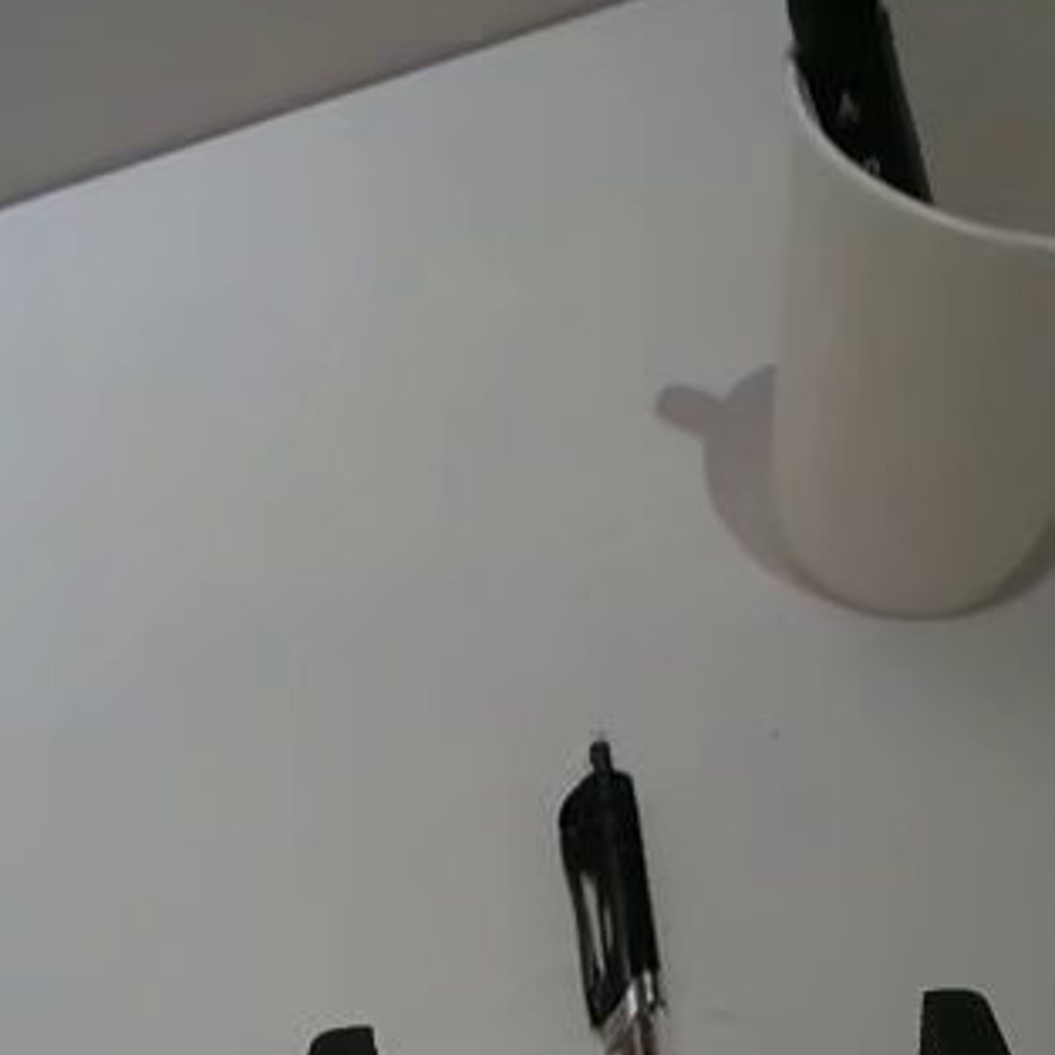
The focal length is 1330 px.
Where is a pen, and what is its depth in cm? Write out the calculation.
Pixel: (840, 25)
Edges: (793, 25), (878, 3)
Size in pixels = sqrt((878 - 793)**2 + (25 - 3)**2) = 88 px
True size ~ 1.5 cm
Depth = focal length * true size / size in pixels = 1330 * 1.5 / 88 = 22.7 cm
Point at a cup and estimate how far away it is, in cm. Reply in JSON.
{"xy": [975, 332], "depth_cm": 22.7}
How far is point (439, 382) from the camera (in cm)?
34.7
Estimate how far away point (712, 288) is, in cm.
37.5
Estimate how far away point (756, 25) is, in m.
0.463
